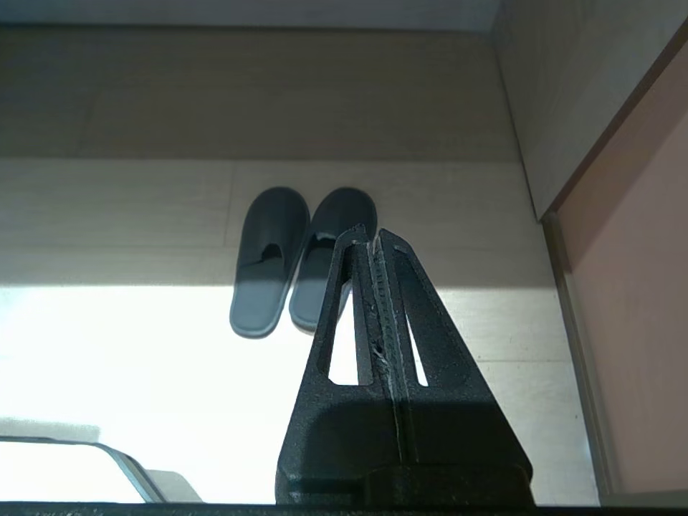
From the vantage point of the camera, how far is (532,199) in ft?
2.79

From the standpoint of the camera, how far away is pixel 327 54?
3.335 ft

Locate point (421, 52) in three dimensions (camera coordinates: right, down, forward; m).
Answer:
(0.170, -0.455, 1.025)

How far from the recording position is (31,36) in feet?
3.36

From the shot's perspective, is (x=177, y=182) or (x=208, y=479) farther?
(x=177, y=182)

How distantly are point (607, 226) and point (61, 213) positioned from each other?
88.9 cm

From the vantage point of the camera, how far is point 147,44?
1.02m

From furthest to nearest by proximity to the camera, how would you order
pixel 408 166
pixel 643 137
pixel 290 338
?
pixel 408 166, pixel 290 338, pixel 643 137

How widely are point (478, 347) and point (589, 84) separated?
417mm

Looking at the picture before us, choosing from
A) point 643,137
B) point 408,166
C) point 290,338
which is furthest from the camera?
point 408,166

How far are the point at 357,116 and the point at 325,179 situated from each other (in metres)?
0.17

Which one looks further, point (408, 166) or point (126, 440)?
point (408, 166)

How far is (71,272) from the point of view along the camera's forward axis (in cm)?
76.4

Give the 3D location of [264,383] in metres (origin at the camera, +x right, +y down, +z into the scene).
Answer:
(-0.119, 0.187, 0.688)

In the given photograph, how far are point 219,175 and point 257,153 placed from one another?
84 millimetres

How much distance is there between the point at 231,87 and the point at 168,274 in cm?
43.5

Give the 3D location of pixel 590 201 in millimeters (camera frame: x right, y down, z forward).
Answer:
(366, -84, 688)

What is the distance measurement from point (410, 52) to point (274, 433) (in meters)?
0.83

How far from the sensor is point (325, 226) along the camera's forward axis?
76.2cm

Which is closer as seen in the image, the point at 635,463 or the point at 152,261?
the point at 635,463

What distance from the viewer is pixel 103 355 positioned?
2.302 feet

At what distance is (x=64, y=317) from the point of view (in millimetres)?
728

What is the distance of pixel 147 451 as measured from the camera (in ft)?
2.10
